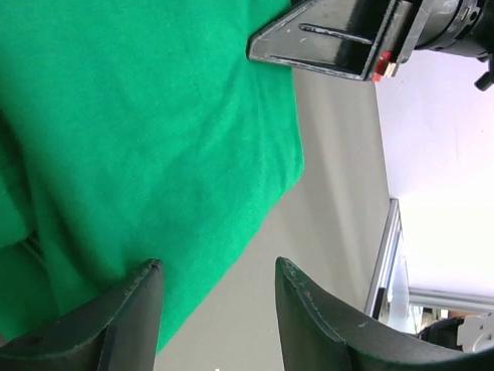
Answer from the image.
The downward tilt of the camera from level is 29 degrees.
